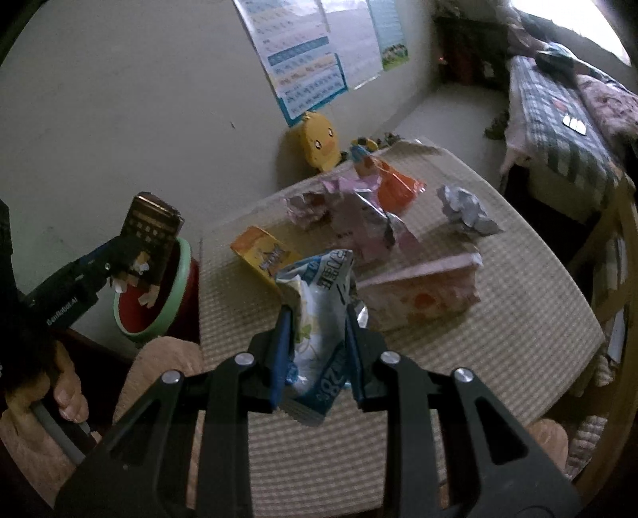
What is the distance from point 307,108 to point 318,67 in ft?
0.625

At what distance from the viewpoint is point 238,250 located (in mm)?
364

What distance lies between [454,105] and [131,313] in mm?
2113

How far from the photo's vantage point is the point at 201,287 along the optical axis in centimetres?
39.0

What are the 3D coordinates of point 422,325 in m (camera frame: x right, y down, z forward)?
(0.121, 0.085, 0.255)

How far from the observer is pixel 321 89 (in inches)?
32.69

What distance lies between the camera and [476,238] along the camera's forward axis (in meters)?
0.296

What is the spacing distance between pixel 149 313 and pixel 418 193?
63.9cm

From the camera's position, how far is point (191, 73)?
1.541 ft

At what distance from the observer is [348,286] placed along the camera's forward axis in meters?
0.119

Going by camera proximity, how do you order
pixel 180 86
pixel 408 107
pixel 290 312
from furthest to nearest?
pixel 408 107 > pixel 180 86 > pixel 290 312

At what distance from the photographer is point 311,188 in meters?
0.456

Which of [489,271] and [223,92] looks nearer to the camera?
[489,271]

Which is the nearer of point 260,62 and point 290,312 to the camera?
point 290,312

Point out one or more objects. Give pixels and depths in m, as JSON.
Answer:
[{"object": "yellow box", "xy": [265, 255], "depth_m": 0.342}, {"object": "orange bag", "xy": [399, 187], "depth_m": 0.353}, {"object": "checked table", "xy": [499, 339], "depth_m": 0.212}, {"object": "pink pack", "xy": [423, 291], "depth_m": 0.241}]

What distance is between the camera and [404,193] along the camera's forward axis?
1.155ft

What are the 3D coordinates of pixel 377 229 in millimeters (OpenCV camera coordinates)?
(70, -27, 287)

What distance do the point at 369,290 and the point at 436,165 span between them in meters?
0.298
